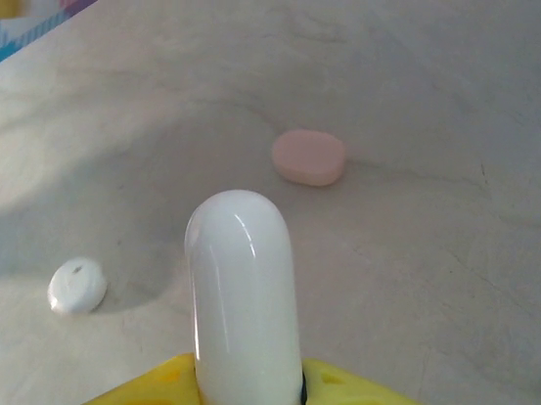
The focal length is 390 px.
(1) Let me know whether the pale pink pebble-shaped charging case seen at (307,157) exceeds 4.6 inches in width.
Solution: No.
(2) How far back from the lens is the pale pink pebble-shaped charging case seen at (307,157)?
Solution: Depth: 30.5 centimetres.
